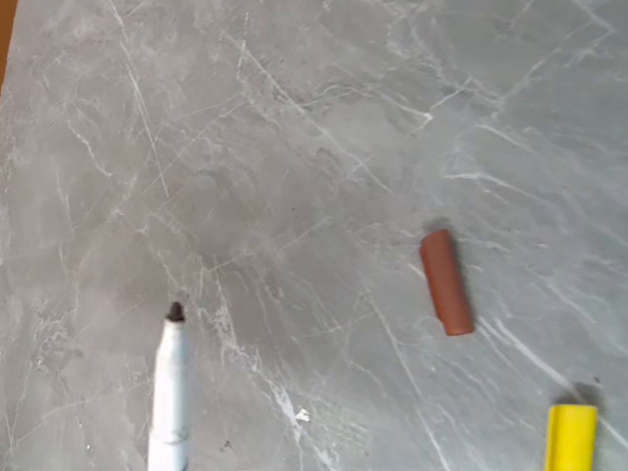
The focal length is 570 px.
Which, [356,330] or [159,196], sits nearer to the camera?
[356,330]

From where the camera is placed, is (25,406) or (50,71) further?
(50,71)

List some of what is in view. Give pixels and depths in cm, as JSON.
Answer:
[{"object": "white-barrelled pen", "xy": [169, 452], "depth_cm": 14.1}, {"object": "brown pen cap", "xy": [446, 281], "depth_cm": 28.3}]

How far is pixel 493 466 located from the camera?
0.910 ft

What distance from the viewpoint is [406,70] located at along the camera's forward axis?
0.314m

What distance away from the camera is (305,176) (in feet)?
1.094

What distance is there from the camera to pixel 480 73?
0.975 feet

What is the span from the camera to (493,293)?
28.5 cm

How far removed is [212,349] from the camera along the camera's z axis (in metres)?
0.351

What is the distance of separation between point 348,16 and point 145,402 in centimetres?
25.5

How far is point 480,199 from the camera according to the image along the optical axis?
0.291 m

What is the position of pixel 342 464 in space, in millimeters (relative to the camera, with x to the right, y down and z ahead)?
(9, 105, 306)

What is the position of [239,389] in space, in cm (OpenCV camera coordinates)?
(-4.4, 8.3, 33.9)

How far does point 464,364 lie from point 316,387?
0.233 ft

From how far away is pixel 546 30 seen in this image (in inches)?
11.30

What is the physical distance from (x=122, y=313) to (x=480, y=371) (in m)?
0.227

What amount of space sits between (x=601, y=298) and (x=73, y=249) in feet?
1.089

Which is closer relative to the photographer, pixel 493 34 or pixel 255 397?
pixel 493 34
